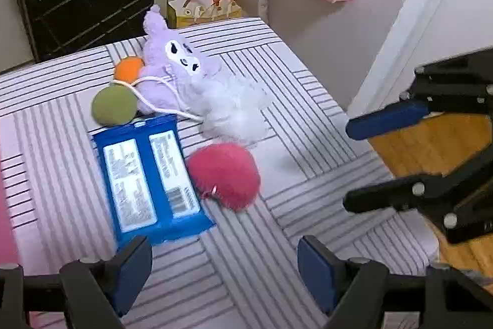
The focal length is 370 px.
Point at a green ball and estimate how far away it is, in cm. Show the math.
Location: (115, 103)
Opposite edges: (114, 84), (114, 125)
Span in pixels = 125 - 84 = 41 px
Physical span ≈ 3.8 cm
Distance from the camera = focal length · physical span / span in pixels = 370 · 3.8 / 41 = 34.3 cm
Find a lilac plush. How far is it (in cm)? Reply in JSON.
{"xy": [171, 58], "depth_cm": 35.9}
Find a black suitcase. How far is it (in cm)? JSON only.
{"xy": [93, 1], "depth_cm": 80.7}
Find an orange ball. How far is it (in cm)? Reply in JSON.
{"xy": [126, 71], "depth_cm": 35.6}
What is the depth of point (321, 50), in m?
1.089
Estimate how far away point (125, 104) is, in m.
0.336
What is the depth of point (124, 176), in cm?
31.2
